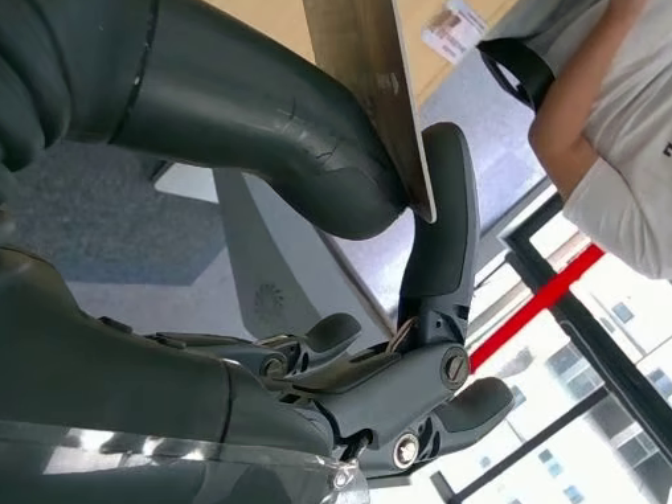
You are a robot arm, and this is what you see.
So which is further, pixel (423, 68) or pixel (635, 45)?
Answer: pixel (635, 45)
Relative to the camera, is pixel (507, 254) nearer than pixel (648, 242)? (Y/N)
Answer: N
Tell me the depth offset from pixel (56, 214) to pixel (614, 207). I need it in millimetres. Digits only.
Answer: -664
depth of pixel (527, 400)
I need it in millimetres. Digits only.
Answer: 3638
